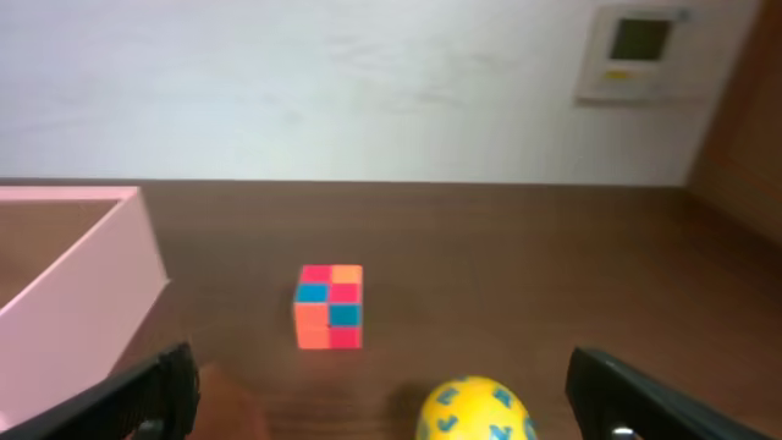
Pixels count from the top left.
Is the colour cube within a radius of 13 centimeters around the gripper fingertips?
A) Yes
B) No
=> B
